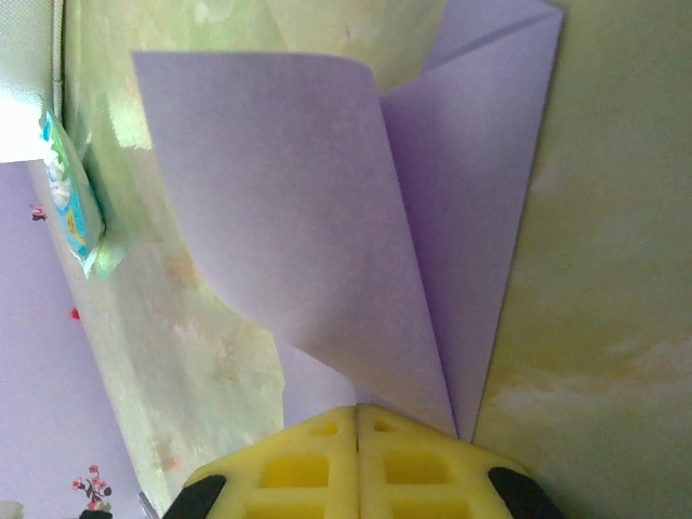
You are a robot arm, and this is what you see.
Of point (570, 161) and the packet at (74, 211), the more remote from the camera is the packet at (74, 211).
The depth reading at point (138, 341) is 288 millimetres.
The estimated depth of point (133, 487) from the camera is 691 millimetres.
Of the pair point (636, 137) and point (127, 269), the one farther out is point (127, 269).
